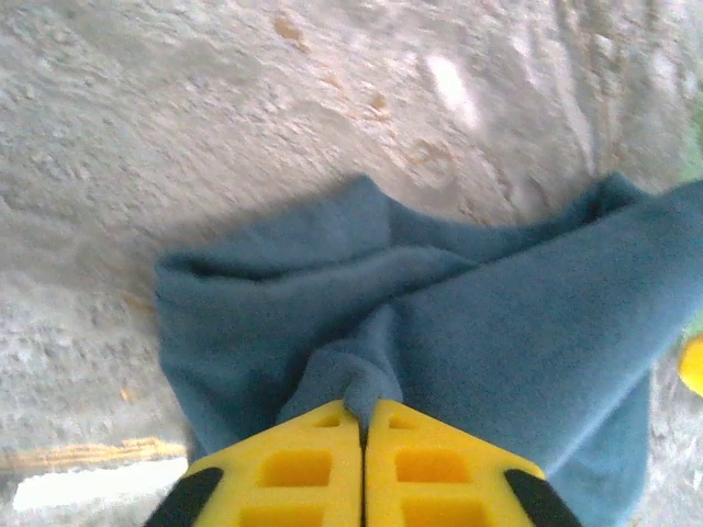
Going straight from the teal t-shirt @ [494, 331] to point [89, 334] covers 113 mm.
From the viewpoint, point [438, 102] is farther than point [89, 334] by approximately 44 mm.
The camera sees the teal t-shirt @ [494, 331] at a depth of 136 mm.
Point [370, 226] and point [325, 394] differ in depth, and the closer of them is point [325, 394].
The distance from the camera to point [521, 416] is 115 mm.
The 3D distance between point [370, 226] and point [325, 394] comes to 58 mm.
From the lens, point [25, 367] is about 98 mm away.
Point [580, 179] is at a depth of 204 mm.
